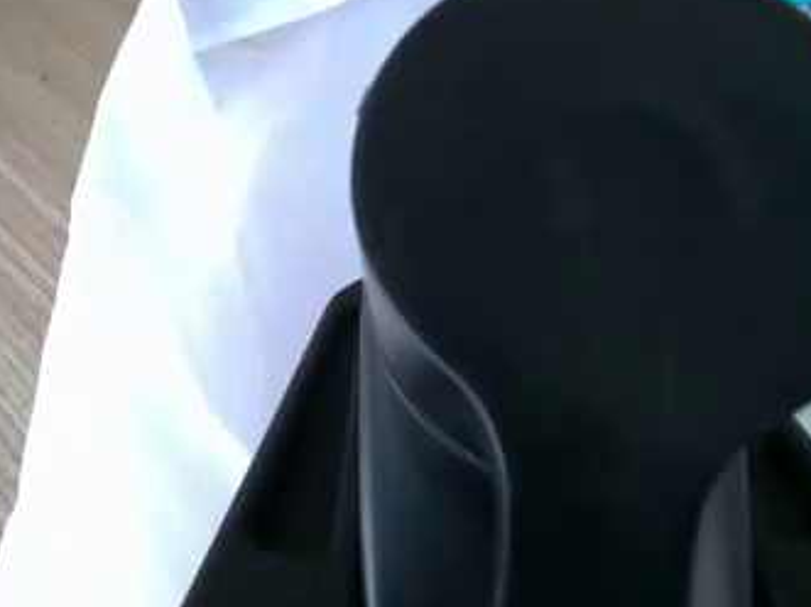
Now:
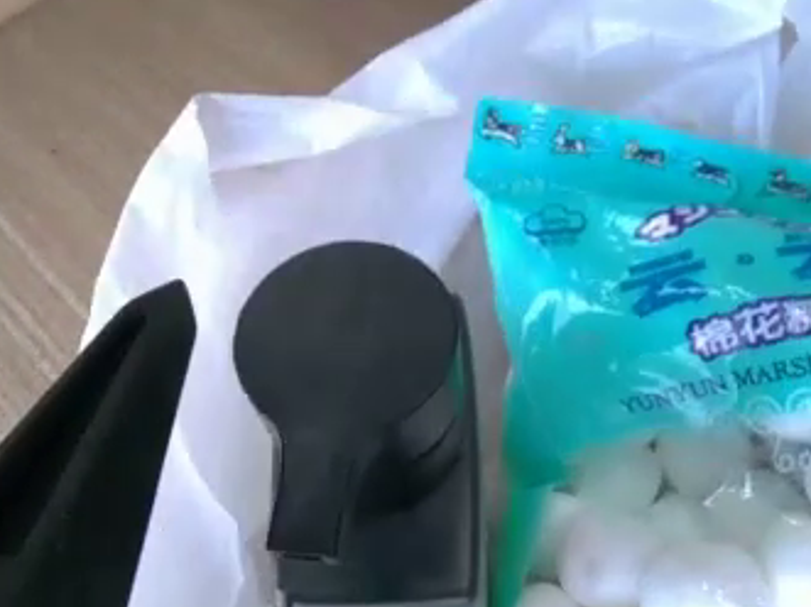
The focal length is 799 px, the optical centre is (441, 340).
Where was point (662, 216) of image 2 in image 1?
hidden
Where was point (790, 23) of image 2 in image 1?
out of view
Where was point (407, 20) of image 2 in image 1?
out of view
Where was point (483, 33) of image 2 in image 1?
out of view
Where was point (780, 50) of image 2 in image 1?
out of view
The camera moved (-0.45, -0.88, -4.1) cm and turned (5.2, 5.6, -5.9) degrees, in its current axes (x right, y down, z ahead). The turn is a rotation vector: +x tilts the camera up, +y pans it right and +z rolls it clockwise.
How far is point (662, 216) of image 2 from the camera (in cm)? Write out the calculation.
In image 1: hidden, so can't triangulate
Estimated depth: about 18.5 cm
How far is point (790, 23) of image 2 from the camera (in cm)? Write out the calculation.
In image 1: out of view, so can't triangulate
Estimated depth: about 21.5 cm
